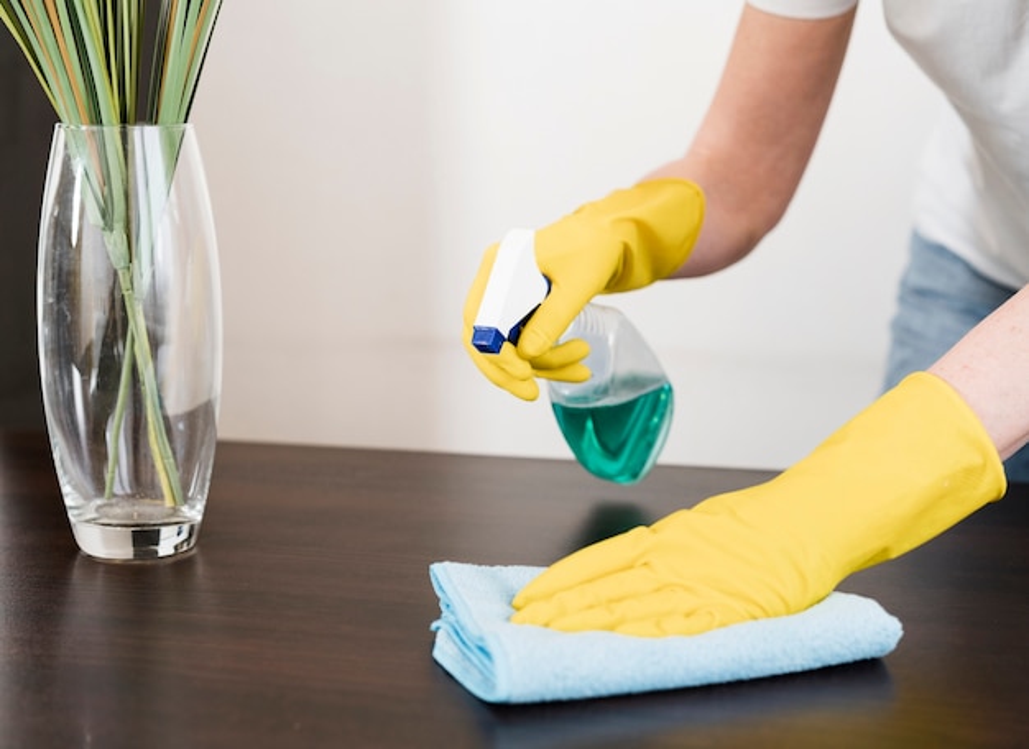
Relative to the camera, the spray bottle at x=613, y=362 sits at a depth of 134 cm.
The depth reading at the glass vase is 112 cm.
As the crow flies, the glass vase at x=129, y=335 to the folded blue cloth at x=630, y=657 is 35 cm.
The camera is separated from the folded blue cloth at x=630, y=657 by 98 cm.
